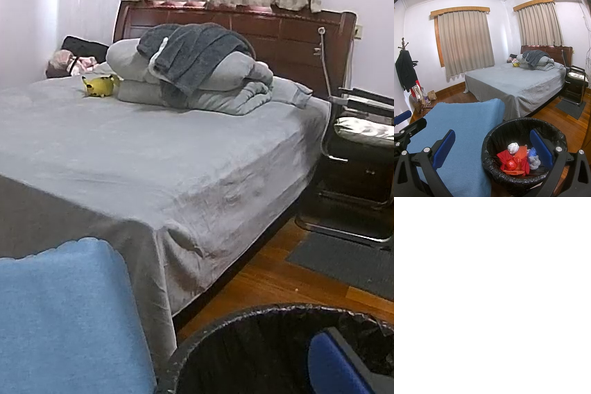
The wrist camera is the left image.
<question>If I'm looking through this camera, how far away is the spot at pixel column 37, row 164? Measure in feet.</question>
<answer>3.8</answer>
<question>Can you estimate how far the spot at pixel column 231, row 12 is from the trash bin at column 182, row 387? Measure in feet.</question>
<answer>9.1</answer>
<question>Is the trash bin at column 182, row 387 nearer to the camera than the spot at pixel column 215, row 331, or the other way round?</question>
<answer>trash bin at column 182, row 387</answer>
